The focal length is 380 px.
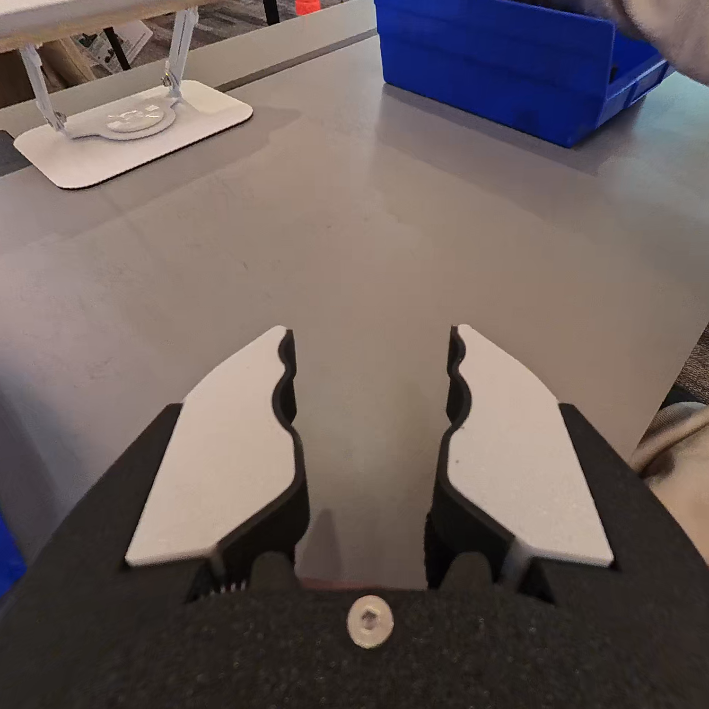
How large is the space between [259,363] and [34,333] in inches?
10.11

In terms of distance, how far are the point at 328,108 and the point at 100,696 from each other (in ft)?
1.746

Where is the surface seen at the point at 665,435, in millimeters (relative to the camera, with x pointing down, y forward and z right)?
(64, 284, 246)

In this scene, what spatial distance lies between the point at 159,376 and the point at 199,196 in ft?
0.664

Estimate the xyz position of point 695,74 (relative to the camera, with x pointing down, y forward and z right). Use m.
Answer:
(-0.208, 0.269, 0.255)

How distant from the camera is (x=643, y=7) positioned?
10.49 inches

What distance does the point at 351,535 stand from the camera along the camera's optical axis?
182 millimetres

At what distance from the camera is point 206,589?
2.45 inches

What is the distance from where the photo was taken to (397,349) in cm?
24.4

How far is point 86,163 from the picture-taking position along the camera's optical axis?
40.7 cm

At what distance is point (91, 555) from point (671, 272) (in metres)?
0.352

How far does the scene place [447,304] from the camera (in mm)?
264

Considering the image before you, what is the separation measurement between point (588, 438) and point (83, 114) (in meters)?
0.623

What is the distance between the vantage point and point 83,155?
41.8cm

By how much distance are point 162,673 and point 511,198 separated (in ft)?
1.223

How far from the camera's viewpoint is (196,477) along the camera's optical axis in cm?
7.4

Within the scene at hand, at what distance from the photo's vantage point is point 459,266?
28.5cm

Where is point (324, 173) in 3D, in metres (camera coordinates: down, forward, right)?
(-0.176, 0.375, -0.027)
